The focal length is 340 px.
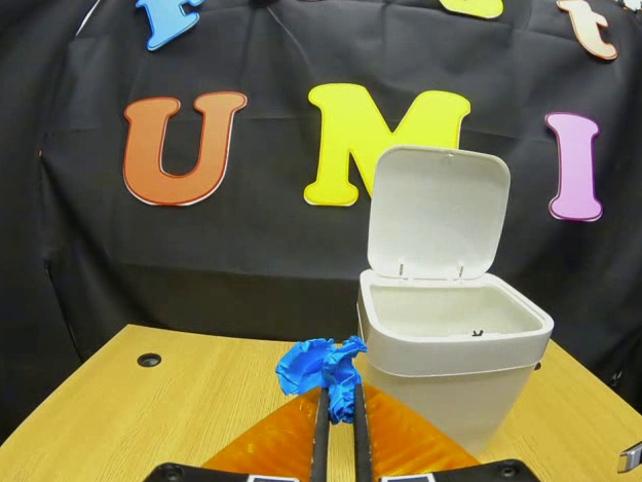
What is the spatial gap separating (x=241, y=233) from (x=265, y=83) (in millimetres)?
384

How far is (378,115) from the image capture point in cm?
65.1

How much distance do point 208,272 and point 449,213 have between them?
1.770ft

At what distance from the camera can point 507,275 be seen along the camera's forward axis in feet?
2.210

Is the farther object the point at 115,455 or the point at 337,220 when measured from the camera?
the point at 337,220

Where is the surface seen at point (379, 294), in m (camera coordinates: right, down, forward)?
(0.078, 0.081, 0.430)

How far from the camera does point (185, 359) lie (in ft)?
2.050

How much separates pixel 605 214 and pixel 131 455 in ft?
3.769

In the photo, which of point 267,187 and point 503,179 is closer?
point 503,179

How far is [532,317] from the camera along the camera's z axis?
0.988 feet

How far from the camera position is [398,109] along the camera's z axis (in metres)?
0.644

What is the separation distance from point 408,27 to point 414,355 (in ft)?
2.582

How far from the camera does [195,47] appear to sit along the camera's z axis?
24.55 inches

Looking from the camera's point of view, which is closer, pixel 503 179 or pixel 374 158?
pixel 503 179

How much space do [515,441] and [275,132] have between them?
0.804 m

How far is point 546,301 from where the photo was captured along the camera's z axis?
67.9cm

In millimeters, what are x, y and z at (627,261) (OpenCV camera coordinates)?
(861, 54, 627)

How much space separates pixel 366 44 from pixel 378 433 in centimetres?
79.2

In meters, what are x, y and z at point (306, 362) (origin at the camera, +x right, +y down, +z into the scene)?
(-0.009, 0.073, 0.165)

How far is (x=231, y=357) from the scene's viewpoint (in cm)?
65.6

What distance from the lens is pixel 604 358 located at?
0.703 m
